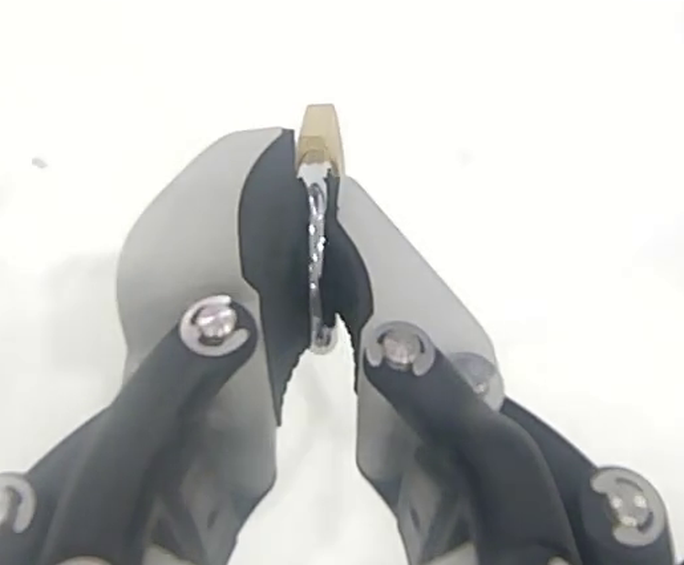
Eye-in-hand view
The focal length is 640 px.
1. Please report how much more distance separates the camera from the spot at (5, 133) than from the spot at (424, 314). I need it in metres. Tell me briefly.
Looks like 0.10 m.
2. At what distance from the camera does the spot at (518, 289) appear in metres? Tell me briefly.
Estimated at 0.26 m.
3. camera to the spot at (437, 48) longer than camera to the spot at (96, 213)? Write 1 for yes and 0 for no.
1
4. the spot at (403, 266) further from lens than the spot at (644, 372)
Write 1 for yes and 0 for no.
0
